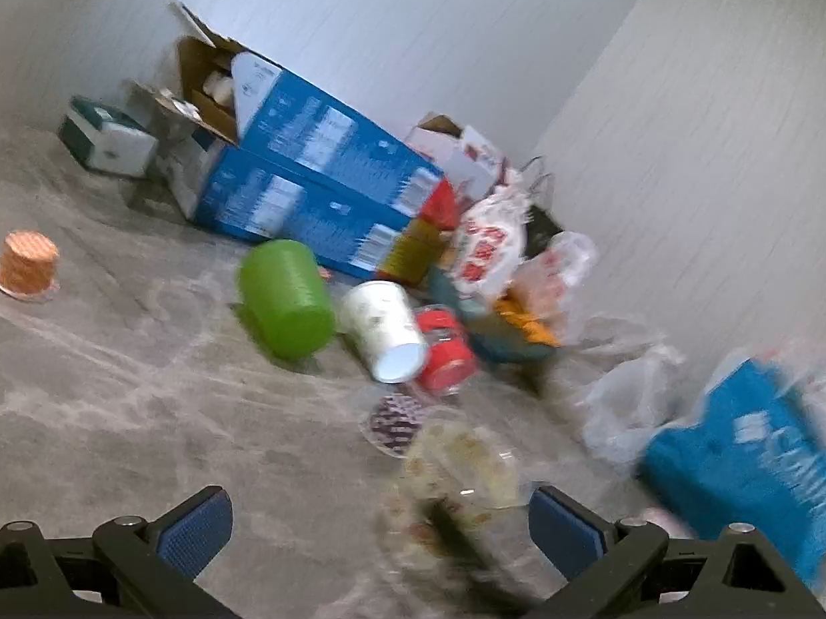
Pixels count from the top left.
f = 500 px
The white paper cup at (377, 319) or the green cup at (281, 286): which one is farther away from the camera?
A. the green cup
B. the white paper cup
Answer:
B
